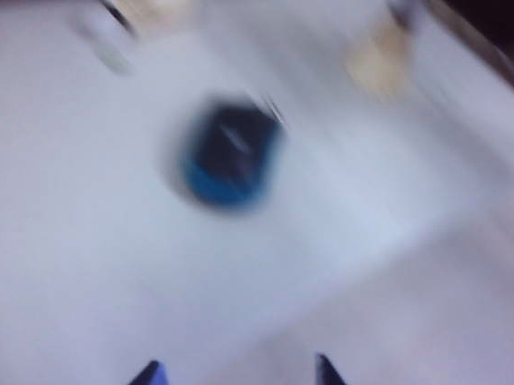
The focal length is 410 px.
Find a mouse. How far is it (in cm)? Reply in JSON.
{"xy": [227, 167], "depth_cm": 25.6}
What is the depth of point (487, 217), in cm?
42.3
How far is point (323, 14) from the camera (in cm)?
44.7
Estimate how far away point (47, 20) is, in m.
0.330
